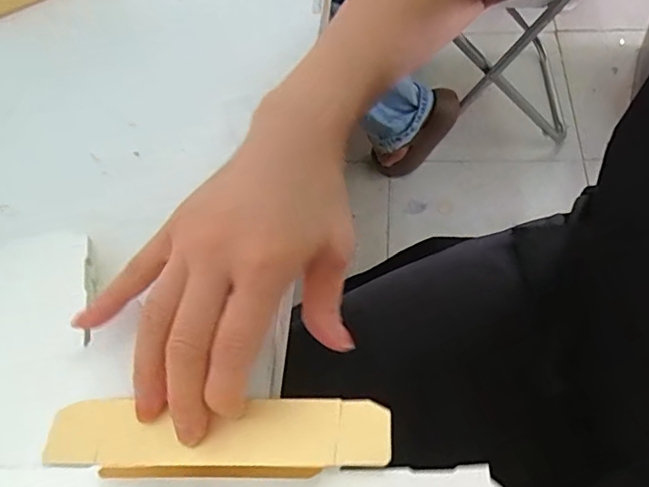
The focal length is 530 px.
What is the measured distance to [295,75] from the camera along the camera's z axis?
0.294 m

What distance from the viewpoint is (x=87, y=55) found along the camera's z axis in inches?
16.74

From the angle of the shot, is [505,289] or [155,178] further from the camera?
[505,289]

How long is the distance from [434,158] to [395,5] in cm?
88.4

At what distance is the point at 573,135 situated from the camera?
115.6cm

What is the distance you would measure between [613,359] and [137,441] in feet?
1.003

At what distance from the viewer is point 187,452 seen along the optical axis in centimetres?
25.2

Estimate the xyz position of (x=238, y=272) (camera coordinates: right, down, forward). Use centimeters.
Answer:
(-3.6, 1.2, 23.4)

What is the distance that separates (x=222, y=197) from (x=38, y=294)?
0.416 ft

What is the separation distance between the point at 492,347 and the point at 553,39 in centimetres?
120.6

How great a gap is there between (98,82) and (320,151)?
0.774ft

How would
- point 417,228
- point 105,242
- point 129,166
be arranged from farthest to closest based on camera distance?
point 417,228 > point 129,166 > point 105,242

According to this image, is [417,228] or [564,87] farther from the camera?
[564,87]

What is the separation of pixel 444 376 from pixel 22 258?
28.6cm

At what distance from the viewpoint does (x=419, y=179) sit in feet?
3.810

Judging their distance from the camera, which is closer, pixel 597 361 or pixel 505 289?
pixel 597 361

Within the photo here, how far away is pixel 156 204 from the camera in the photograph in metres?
0.348

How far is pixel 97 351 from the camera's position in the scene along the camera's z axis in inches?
11.17

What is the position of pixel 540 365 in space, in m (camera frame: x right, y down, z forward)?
(0.161, 0.091, 0.377)

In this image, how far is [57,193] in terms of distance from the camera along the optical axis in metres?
0.357

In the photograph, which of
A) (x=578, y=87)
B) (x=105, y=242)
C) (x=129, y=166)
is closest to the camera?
(x=105, y=242)

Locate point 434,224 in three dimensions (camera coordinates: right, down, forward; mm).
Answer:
(237, -41, 1099)

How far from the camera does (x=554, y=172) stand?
1.121 m
